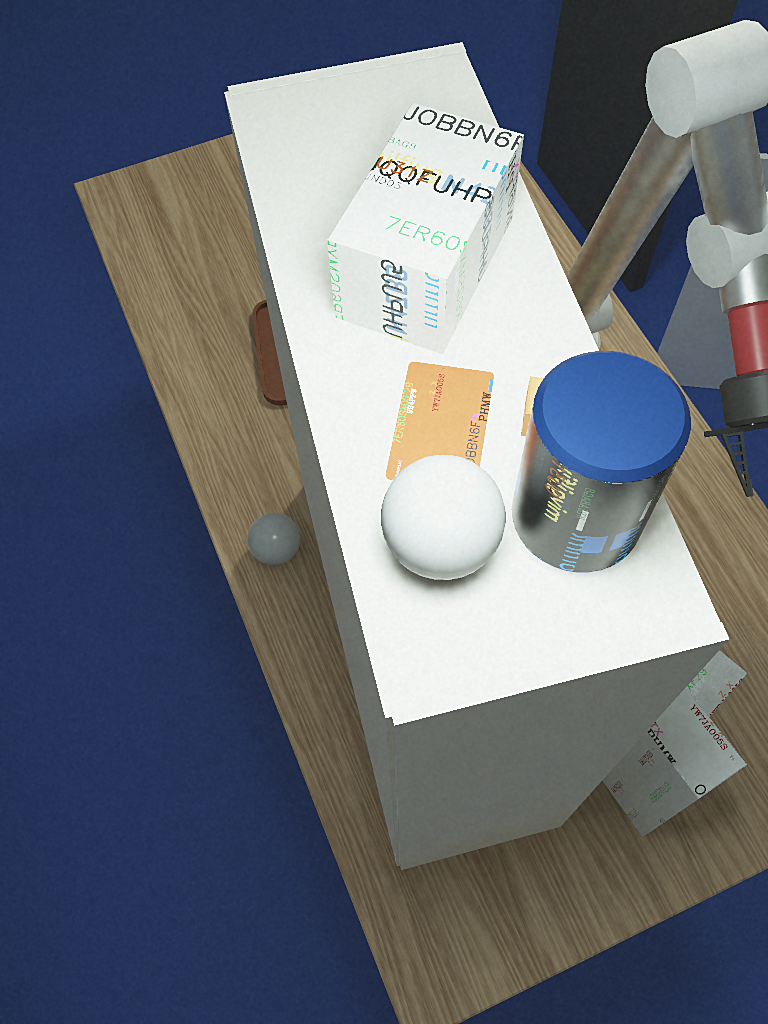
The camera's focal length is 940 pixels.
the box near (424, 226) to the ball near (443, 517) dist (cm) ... 19
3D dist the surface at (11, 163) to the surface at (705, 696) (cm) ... 264
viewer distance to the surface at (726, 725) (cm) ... 110
